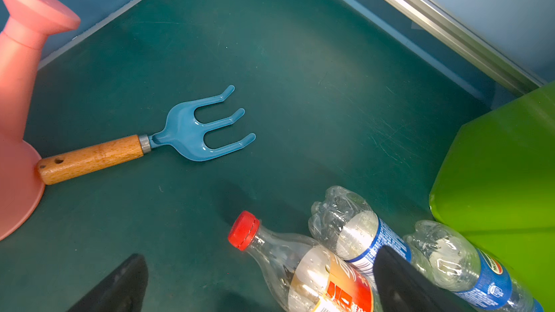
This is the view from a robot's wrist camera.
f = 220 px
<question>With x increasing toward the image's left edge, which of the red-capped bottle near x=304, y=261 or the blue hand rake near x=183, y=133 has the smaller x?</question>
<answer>the red-capped bottle</answer>
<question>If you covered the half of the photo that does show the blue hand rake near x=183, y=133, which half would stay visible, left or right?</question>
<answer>right</answer>
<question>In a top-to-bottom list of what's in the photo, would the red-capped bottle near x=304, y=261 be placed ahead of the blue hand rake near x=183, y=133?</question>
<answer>no</answer>
